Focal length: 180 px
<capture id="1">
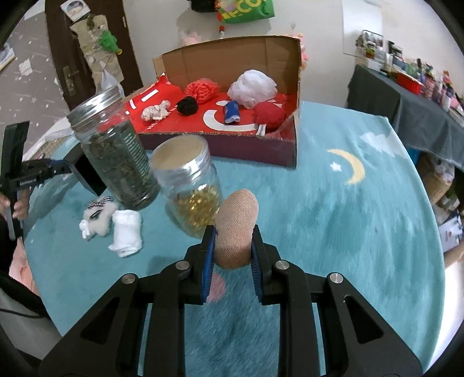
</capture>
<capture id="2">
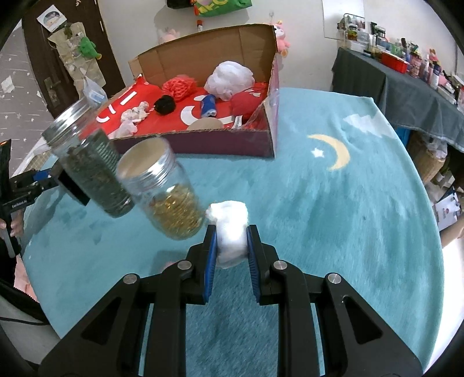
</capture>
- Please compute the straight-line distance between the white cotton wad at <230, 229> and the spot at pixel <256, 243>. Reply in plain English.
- About 2.2 cm, straight-line.
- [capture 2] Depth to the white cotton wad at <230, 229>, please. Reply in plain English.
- Depth: 11.2 cm.
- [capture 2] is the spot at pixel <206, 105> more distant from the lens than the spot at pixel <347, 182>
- yes
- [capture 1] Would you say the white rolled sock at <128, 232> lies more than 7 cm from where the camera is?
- yes
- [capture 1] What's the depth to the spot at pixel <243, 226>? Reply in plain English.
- Looks like 10.0 cm.
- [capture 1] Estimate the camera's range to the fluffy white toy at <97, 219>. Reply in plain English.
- The depth is 16.3 cm.
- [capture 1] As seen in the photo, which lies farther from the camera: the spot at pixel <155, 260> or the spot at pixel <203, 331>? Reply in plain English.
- the spot at pixel <155, 260>
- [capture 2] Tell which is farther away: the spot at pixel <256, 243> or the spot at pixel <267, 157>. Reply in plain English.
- Looks like the spot at pixel <267, 157>.
